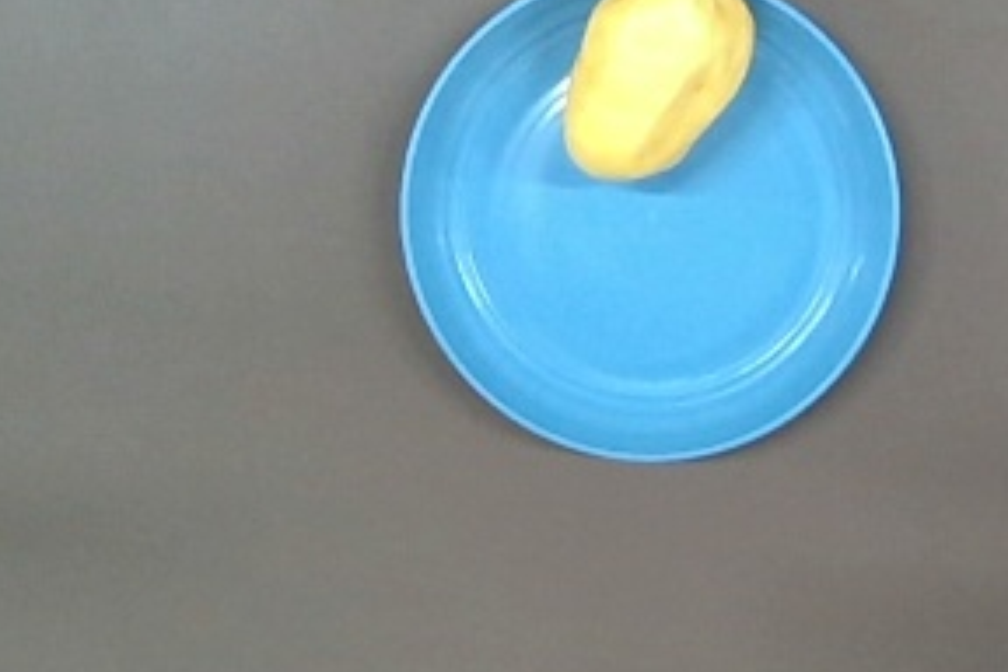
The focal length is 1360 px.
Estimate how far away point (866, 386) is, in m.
0.574
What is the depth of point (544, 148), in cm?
55.4
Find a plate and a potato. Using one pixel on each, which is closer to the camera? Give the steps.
Plate: pixel (652, 292), depth ≈ 56.1 cm
Potato: pixel (652, 68), depth ≈ 49.6 cm
Depths: 49.6 < 56.1
Closer to the camera: potato
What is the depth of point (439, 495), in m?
0.582
